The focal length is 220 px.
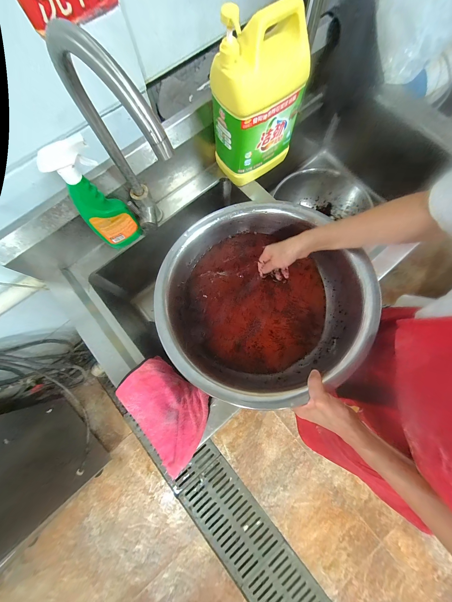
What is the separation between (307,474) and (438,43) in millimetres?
1841

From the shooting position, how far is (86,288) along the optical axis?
0.57m

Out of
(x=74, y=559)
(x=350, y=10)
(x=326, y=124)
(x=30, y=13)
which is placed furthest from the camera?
(x=74, y=559)

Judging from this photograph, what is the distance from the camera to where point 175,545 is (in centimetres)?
114.7

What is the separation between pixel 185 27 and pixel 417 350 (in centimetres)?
101.8

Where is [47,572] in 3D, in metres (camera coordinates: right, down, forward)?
(-0.907, 1.379, 1.094)

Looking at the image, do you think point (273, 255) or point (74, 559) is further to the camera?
point (74, 559)

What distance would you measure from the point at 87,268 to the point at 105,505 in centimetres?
137.1

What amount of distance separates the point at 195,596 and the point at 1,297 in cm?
166.0

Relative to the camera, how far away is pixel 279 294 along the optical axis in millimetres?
507

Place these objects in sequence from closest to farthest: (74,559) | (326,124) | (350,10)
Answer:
(350,10) → (326,124) → (74,559)

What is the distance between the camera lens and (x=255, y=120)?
457 mm

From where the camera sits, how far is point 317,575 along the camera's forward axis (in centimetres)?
111.1

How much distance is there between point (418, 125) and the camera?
80.8cm

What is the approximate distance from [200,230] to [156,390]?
1.252 ft

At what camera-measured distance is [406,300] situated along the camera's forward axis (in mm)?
464

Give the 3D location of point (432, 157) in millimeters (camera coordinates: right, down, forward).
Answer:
(883, -612, 921)

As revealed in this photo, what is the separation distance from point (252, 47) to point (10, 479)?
4.646 ft

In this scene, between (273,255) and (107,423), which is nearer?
(273,255)

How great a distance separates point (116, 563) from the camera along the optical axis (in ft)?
3.66

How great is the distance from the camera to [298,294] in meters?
0.51

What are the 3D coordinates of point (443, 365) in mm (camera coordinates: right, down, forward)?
(225, 67, 224)

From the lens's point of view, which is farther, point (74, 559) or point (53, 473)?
point (74, 559)
